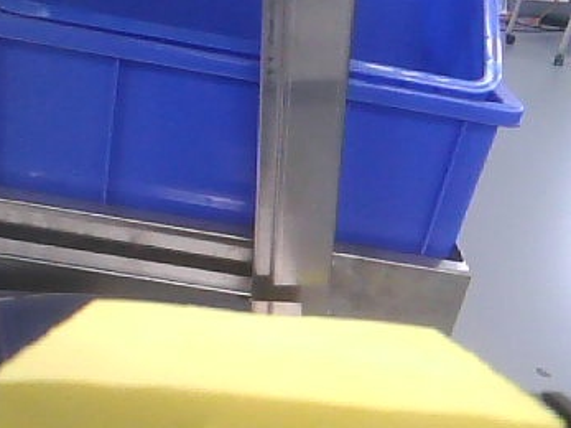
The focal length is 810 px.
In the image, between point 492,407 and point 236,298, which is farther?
point 236,298

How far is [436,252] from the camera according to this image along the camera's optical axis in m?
0.723

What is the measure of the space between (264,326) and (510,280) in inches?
89.43

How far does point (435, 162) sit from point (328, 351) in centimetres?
60.7

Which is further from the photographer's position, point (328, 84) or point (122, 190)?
point (122, 190)

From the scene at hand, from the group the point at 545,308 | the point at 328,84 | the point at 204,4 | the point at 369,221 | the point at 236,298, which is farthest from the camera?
the point at 545,308

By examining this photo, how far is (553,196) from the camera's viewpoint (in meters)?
2.799

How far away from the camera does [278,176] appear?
611 mm

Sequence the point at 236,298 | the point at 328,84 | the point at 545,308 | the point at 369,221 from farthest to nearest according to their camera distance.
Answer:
the point at 545,308 → the point at 369,221 → the point at 236,298 → the point at 328,84

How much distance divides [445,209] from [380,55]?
10.61 inches

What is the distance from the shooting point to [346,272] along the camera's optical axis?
69.6 centimetres

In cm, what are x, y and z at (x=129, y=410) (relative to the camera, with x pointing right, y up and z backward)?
(-1.4, -1.8, -7.3)

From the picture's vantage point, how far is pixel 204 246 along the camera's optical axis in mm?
678

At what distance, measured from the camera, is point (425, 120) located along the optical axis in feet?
2.181

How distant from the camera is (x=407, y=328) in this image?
0.108 metres

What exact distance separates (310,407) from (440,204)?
639 millimetres

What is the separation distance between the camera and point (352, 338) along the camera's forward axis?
9.7 centimetres

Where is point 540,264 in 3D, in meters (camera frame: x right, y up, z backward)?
(0.726, -0.144, -2.371)

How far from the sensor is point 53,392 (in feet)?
0.238

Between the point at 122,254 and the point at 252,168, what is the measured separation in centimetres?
13.1

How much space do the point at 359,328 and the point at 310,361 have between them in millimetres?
19

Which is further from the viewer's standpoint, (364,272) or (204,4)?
(204,4)

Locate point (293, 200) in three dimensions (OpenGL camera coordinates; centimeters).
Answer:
(0.6, 1.1, -61.7)
